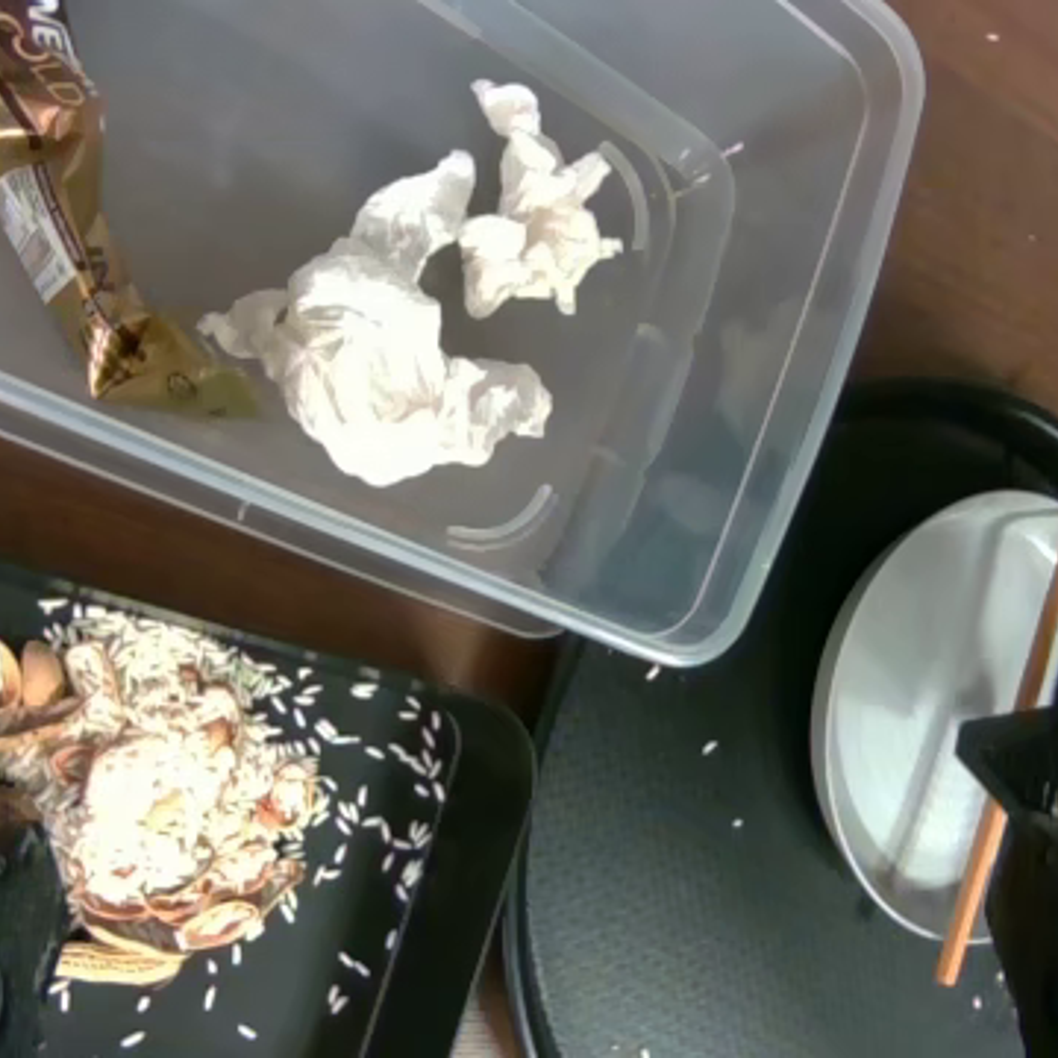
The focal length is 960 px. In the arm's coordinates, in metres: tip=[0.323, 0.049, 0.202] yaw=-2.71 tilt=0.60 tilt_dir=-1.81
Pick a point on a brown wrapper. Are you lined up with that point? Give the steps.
Brown wrapper: at (24, 89)
Where the gripper would land, going straight down: (259, 641)
Error right in the picture ≈ -0.063 m
Error up in the picture ≈ 0.141 m
Picture right, in the arm's axes = (cos(yaw), sin(yaw)) = (cos(-2.71), sin(-2.71)) = (-0.908, -0.418)
Picture up, in the arm's axes = (-sin(yaw), cos(yaw)) = (0.418, -0.908)
Move = error right * picture right + error up * picture up = -0.063 * (-0.908, -0.418) + 0.141 * (0.418, -0.908) = (0.116, -0.102) m
Goal = tip + move = (0.323, 0.049) + (0.116, -0.102) = (0.439, -0.053) m
Distance to move = sqrt(0.116^2 + (-0.102)^2) = 0.154 m
Lined up (within 0.02 m)? 0.154 >= 0.02, so no
